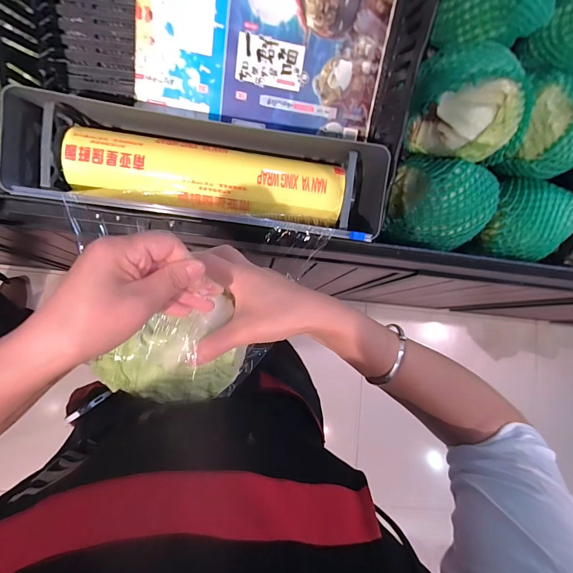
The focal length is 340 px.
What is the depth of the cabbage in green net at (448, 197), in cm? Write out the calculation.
Endpoints: (388, 201), (498, 201)
True size ≈ 15.9 cm
Size in pixels = 498 - 388 = 110 px
Depth = focal length × true size / size in pixels = 340 × 15.9 / 110 = 49.1 cm
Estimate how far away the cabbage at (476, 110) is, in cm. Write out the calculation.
Endpoints: (410, 102), (532, 102)
True size ≈ 16.3 cm
Size in pixels = 532 - 410 = 122 px
Depth = focal length × true size / size in pixels = 340 × 16.3 / 122 = 45.4 cm
